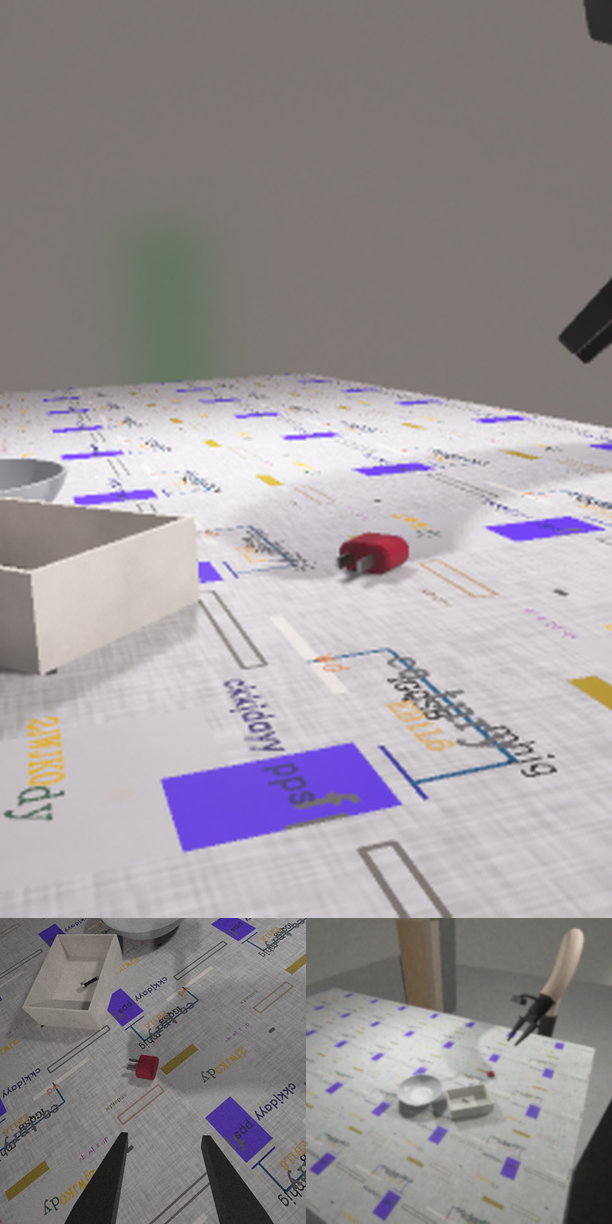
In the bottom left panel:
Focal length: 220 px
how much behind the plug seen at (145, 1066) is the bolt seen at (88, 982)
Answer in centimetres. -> 7.8cm
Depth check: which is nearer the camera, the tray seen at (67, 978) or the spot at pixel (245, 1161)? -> the spot at pixel (245, 1161)
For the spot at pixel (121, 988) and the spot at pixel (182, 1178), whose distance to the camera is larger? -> the spot at pixel (121, 988)
